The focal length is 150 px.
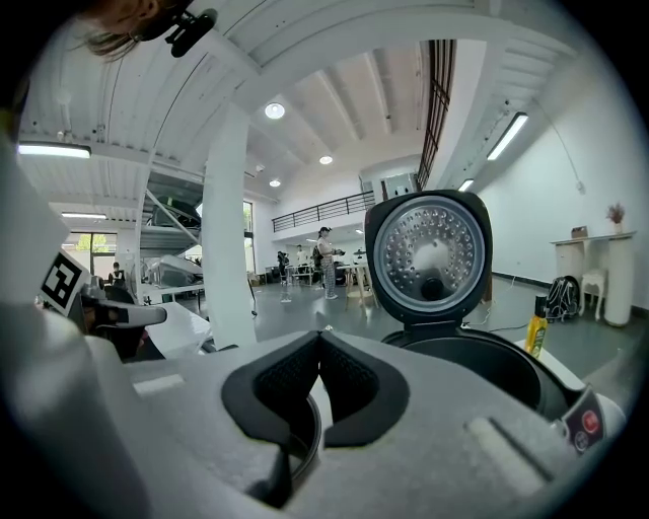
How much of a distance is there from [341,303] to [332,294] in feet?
1.713

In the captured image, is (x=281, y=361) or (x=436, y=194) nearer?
(x=281, y=361)

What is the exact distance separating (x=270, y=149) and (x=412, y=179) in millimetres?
5699

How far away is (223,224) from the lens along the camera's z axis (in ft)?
3.095

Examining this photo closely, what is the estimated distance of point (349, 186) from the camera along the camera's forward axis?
6.056m

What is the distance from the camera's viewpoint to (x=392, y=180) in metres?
5.499

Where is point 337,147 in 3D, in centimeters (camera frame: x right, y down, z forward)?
(67.7, -472.2, 591.1)

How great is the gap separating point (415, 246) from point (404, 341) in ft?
0.620

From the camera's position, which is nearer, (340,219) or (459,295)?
(459,295)

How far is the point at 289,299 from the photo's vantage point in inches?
141.66

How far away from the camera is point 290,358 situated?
0.076 m

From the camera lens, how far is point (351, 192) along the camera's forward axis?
19.845 ft

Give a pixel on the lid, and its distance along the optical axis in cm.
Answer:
(429, 252), 27.0 cm

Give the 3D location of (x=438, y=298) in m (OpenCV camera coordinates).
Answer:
(0.242, 0.091, 0.267)

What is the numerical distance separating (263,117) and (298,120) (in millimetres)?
1177

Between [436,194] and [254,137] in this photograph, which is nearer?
[436,194]

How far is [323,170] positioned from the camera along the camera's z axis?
6.381 metres

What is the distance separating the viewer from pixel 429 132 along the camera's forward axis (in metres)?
2.552
